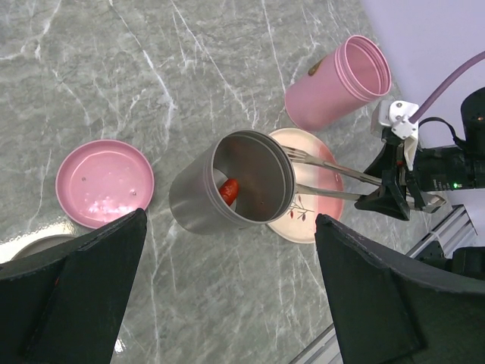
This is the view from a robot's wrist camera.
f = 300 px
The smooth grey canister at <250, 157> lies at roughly 38.0 cm from the camera.
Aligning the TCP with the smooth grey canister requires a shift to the right.
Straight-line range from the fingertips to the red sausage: 28.5 cm.
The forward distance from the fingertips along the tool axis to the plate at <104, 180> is 16.3 cm.
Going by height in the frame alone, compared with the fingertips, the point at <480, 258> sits lower.
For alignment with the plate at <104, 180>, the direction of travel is left.
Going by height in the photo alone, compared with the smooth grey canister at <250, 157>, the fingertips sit lower.
